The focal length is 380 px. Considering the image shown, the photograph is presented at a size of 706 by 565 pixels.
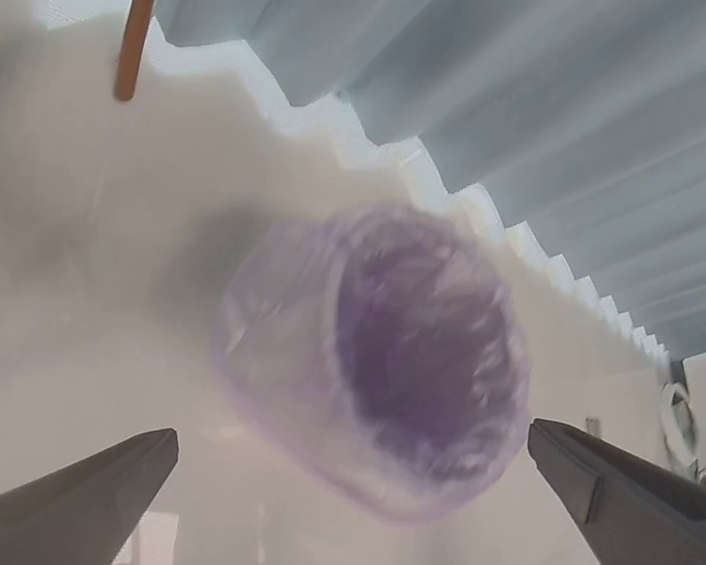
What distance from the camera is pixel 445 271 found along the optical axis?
1.069 ft

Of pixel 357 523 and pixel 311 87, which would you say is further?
pixel 311 87

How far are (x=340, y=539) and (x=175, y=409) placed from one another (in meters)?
0.26

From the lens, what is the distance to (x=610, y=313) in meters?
1.28

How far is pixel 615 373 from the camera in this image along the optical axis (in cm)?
115.9

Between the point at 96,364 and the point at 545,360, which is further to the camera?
the point at 545,360

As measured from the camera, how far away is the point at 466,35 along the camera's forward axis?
447 millimetres

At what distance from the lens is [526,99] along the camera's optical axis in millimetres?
562

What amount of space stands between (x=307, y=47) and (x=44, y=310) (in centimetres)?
47.4

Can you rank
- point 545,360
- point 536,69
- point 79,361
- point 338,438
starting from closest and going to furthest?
point 338,438 → point 79,361 → point 536,69 → point 545,360

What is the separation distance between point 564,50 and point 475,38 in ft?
0.57

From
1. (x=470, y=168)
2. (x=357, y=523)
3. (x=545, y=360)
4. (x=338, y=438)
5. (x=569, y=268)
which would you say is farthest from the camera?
(x=569, y=268)

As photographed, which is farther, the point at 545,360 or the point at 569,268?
the point at 569,268

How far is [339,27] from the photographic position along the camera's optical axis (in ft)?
1.43

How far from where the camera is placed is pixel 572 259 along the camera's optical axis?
1.00m

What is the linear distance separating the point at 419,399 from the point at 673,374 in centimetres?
237.4

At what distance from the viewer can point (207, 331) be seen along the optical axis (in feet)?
1.36

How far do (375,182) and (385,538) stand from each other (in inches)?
22.52

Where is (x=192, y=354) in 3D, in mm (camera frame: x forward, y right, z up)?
(395, -176, -81)

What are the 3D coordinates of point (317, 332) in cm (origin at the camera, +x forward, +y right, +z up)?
(21.9, -2.0, -2.9)

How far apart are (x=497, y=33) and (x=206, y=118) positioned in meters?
0.42

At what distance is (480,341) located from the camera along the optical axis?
0.33m

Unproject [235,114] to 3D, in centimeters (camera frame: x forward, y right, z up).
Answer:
(52.1, -17.8, 25.1)
